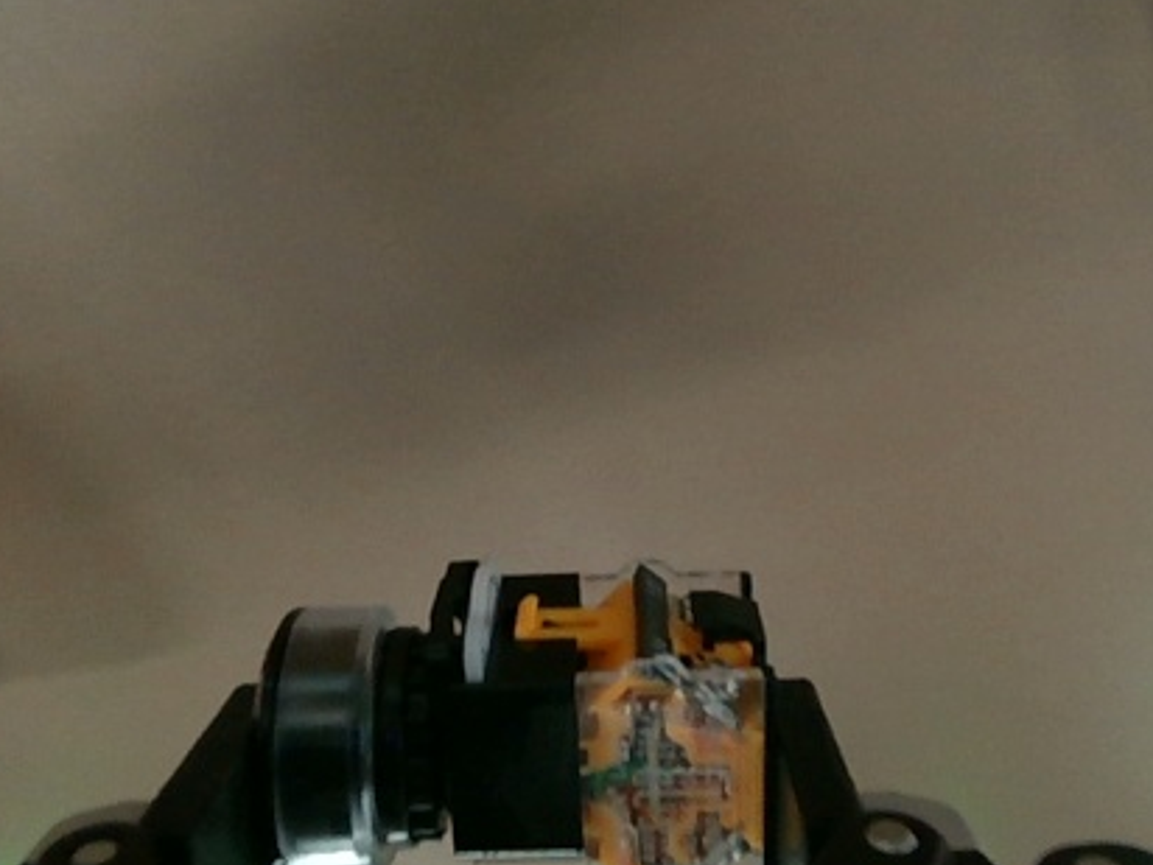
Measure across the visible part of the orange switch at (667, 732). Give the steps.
True size ≈ 2.5 cm
Opposite edges: (579, 762), (765, 701)
Size in pixels = √((765 − 579)² + (762 − 701)²) = 196 px
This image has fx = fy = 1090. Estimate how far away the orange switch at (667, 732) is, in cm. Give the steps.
Distance from the camera = focal length × true size / size in pixels = 1090 × 2.5 / 196 = 13.9 cm
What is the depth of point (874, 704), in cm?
44.4
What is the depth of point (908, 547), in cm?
38.1
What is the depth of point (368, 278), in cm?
33.2
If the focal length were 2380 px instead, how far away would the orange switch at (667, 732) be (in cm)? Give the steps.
Distance from the camera = focal length × true size / size in pixels = 2380 × 2.5 / 196 = 30.4 cm
